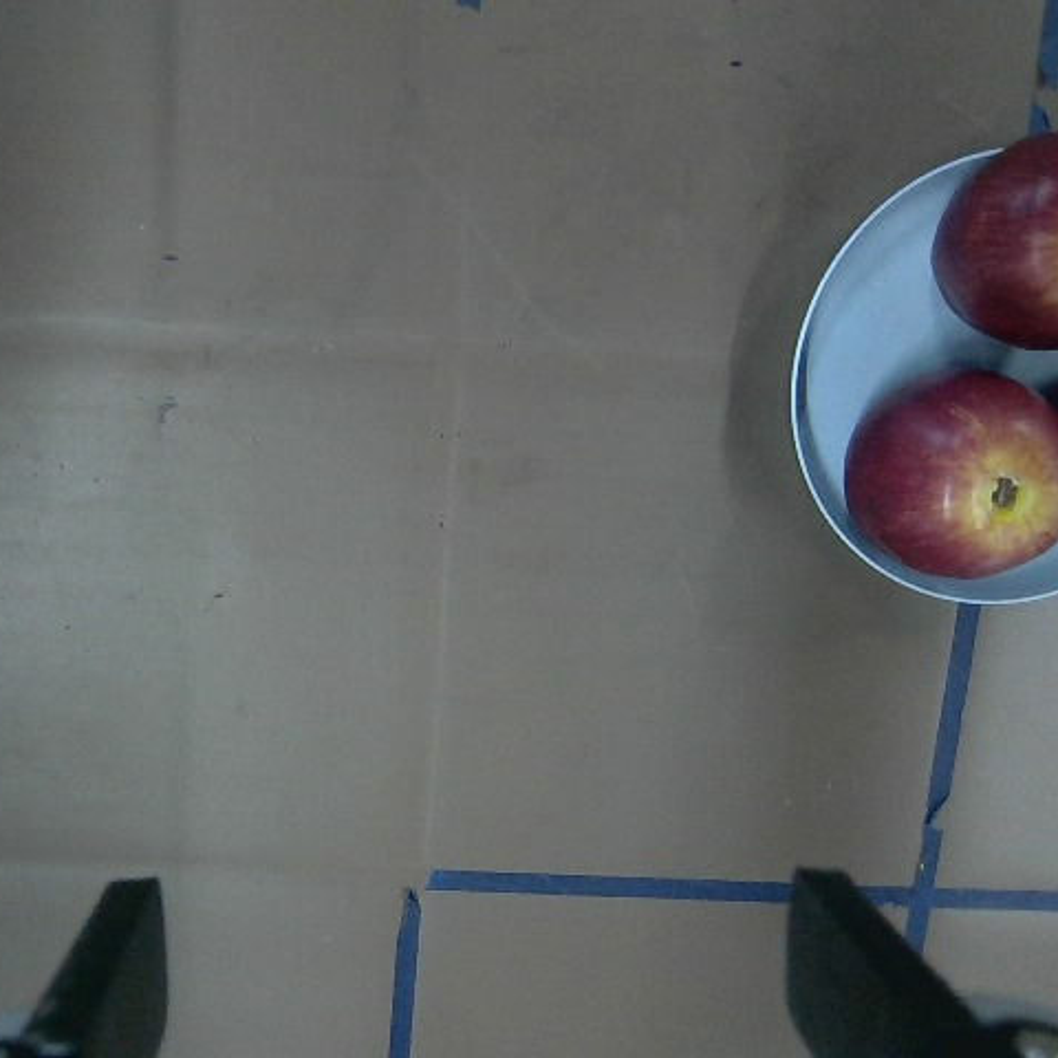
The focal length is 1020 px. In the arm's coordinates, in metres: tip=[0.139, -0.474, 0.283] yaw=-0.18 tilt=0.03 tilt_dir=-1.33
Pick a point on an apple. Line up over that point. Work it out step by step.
Apple: at (966, 472)
Spot straight below the gripper: (418, 587)
Offset right in the image: about 0.195 m
Offset up in the image: about 0.051 m
Image right, in the arm's axes = (cos(yaw), sin(yaw)) = (cos(-0.18), sin(-0.18)) = (0.984, -0.179)
Image up, in the arm's axes = (-sin(yaw), cos(yaw)) = (0.179, 0.984)
Move = offset right * image right + offset up * image up = 0.195 * (0.984, -0.179) + 0.051 * (0.179, 0.984) = (0.201, 0.015) m
Goal = tip + move = (0.139, -0.474) + (0.201, 0.015) = (0.340, -0.459) m
Length of the move = sqrt(0.201^2 + 0.015^2) = 0.202 m
Lined up to begin with (within 0.02 m)? 0.202 >= 0.02, so no
